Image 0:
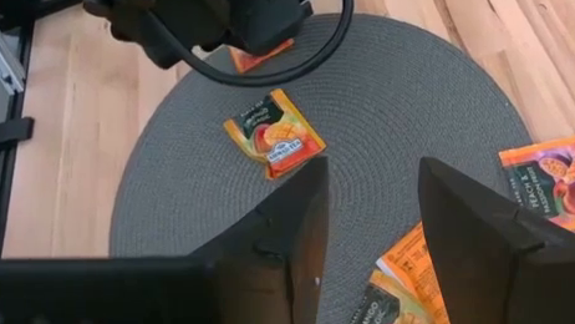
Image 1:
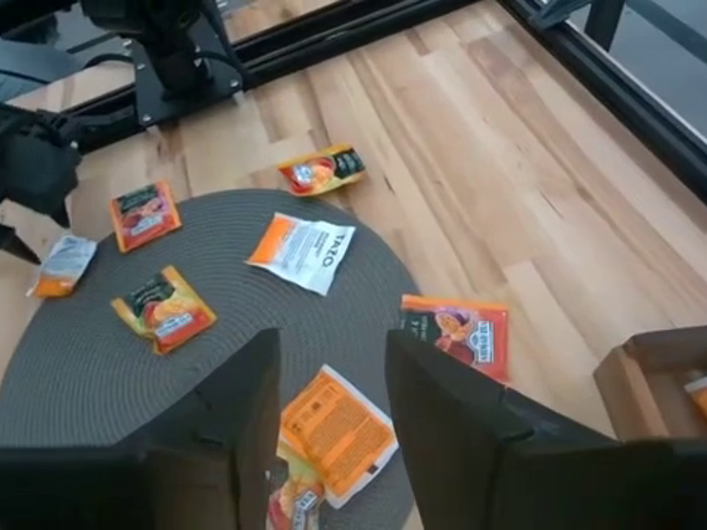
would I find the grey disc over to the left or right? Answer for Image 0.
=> Right.
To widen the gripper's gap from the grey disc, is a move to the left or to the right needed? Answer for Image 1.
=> Right.
